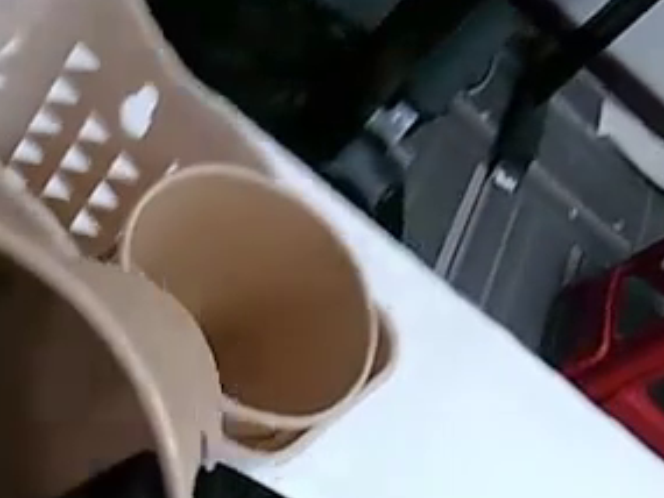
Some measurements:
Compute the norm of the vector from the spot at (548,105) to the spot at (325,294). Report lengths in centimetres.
178.0 cm.
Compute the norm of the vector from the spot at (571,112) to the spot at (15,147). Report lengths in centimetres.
182.4 cm.
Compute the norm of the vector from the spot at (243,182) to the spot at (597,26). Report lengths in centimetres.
164.7 cm.
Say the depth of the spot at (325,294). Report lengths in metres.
0.305 m.
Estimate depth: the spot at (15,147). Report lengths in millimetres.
352 mm.
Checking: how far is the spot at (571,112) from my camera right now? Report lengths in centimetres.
207.3 cm.
